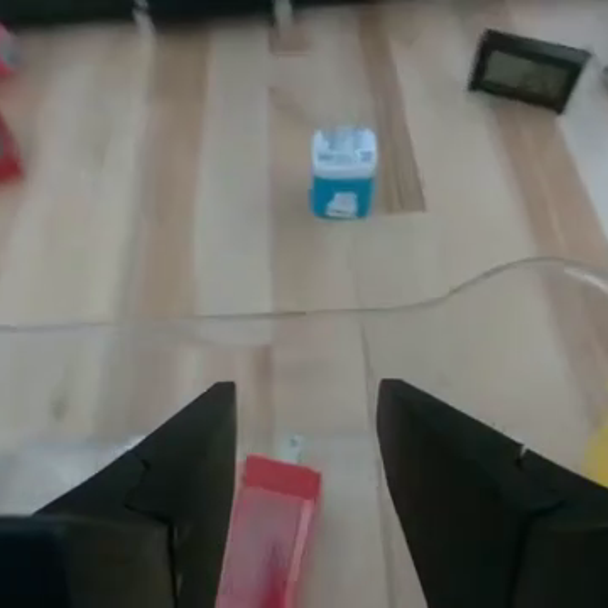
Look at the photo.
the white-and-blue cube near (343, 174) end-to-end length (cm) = 4.9
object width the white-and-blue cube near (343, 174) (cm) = 3.3
